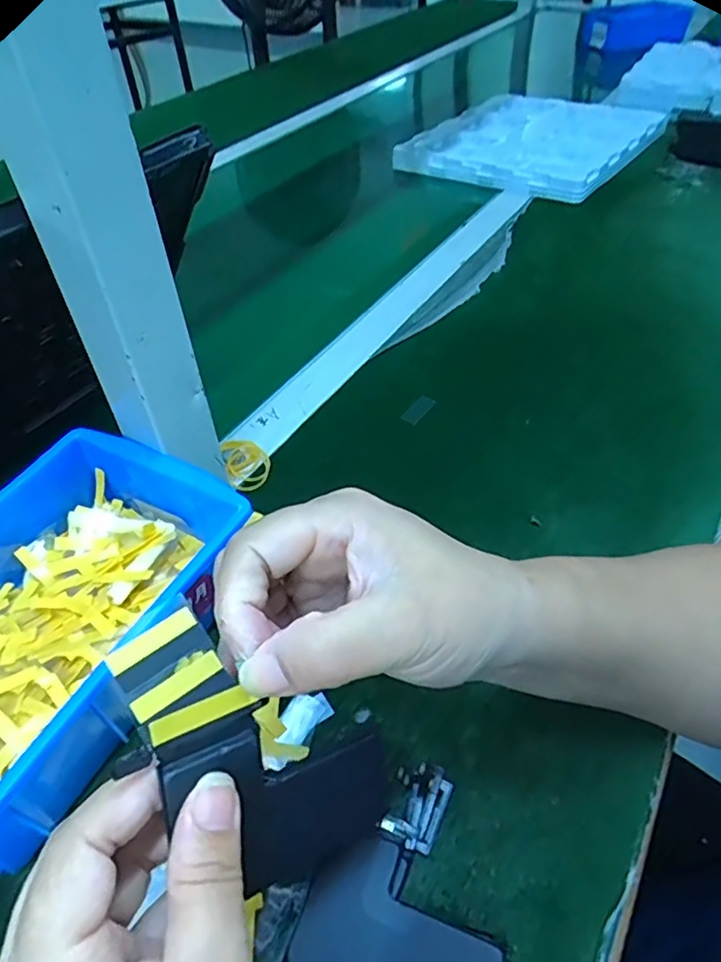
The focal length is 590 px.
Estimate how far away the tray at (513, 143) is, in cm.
83.3
